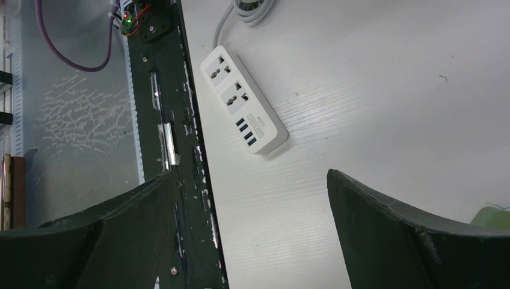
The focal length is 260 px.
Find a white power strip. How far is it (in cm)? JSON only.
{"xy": [261, 130], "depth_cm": 31.8}
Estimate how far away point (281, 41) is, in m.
0.358
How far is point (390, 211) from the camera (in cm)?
8.5
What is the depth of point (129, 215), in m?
0.091
